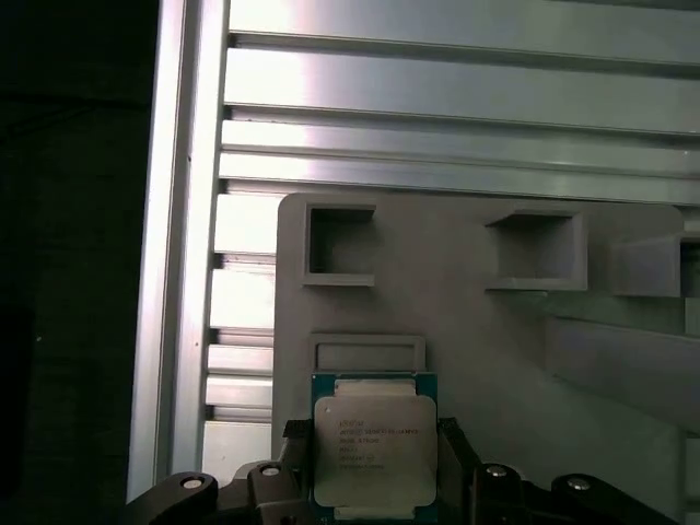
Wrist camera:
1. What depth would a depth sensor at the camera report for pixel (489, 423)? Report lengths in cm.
22.5cm
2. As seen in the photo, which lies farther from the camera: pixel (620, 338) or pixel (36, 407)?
pixel (36, 407)
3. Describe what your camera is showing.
You are looking down at a computer processor between the black fingers of your gripper. Beneath it is a grey moulded piece with raised pockets, resting on a surface of shiny, grooved metal rails. The area to the left is very dark.
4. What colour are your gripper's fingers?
Your gripper's fingers are black.
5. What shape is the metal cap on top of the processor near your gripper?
It is roughly square with rounded corners.
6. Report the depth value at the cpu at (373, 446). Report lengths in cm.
14.8cm
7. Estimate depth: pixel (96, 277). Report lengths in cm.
104.2cm
